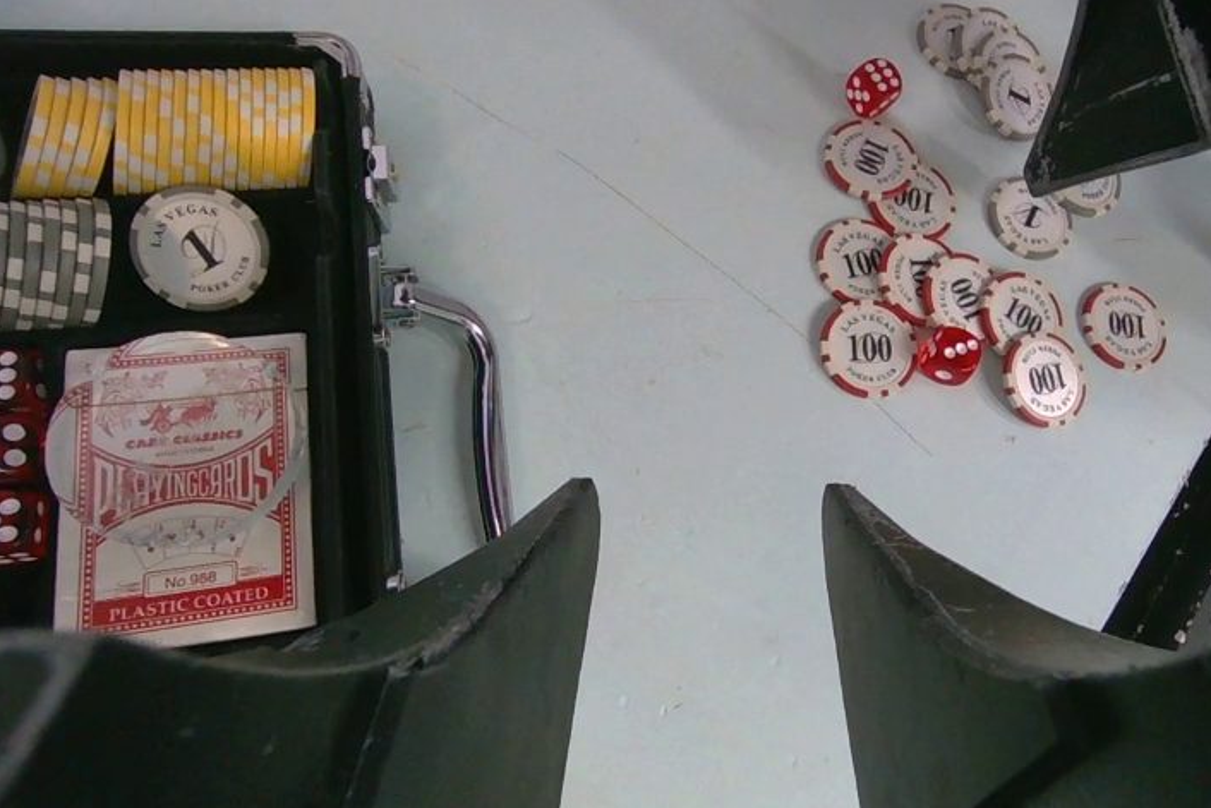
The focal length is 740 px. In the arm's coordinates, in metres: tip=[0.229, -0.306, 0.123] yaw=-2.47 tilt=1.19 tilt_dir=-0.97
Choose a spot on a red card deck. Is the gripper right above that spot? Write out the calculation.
Red card deck: at (186, 479)
Going straight down, the gripper lands at: (647, 557)
Offset right in the image ≈ -0.136 m
Offset up in the image ≈ 0.016 m
Image right, in the arm's axes = (cos(yaw), sin(yaw)) = (cos(-2.47), sin(-2.47)) = (-0.783, -0.622)
Image up, in the arm's axes = (-sin(yaw), cos(yaw)) = (0.622, -0.783)
Move = offset right × image right + offset up × image up = -0.136 × (-0.783, -0.622) + 0.016 × (0.622, -0.783) = (0.116, 0.072) m
Target = tip + move = (0.229, -0.306) + (0.116, 0.072) = (0.345, -0.234) m
Length of the move = √(0.116² + 0.072²) = 0.137 m
Lined up (within 0.02 m)? 0.137 ≥ 0.02, so no
